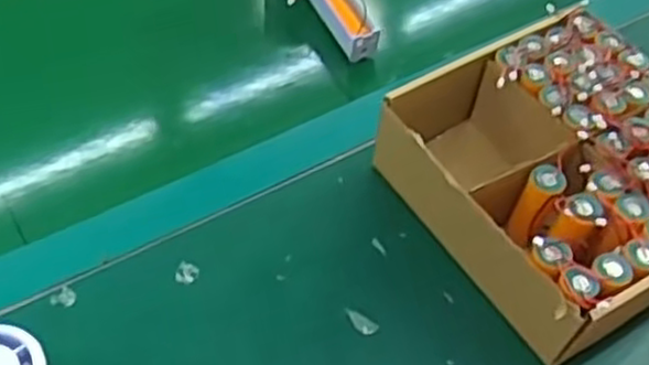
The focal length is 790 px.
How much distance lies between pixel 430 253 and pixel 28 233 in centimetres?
28.2

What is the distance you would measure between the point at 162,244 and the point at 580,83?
1.000 feet

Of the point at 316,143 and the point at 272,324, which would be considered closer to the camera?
the point at 272,324

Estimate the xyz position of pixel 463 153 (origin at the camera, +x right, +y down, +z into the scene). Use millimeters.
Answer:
(109, -23, 635)

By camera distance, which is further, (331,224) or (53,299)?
(331,224)

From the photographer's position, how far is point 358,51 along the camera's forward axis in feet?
2.159

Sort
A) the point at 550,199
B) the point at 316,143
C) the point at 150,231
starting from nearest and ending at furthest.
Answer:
the point at 550,199 → the point at 150,231 → the point at 316,143

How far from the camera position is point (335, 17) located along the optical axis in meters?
0.665

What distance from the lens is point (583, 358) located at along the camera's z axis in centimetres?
51.0

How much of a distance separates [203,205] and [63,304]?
120 mm

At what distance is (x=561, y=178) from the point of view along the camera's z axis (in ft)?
1.635

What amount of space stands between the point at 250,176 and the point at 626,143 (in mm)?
258

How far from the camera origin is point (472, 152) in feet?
2.070

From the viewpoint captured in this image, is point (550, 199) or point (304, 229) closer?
point (550, 199)

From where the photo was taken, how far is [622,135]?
526 millimetres

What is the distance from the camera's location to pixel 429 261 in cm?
54.5

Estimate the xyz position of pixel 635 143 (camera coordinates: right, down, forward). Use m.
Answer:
(0.199, -0.025, 0.523)

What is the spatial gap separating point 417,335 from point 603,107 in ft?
0.643

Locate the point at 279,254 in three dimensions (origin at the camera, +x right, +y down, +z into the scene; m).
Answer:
(-0.031, 0.049, 0.541)

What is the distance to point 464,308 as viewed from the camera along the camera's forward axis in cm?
52.4

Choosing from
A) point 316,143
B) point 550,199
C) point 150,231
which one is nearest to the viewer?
point 550,199

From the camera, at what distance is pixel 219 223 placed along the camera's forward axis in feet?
1.810

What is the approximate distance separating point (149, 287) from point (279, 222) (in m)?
0.102
